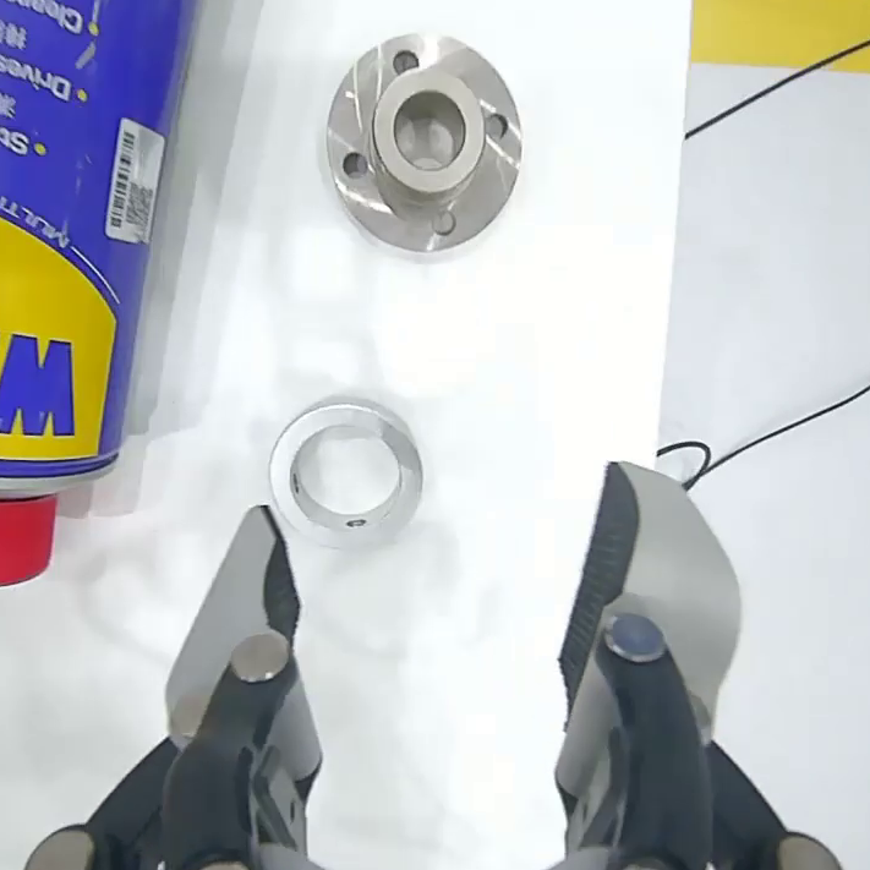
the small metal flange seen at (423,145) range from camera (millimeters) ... 185
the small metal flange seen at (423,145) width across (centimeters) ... 5.9
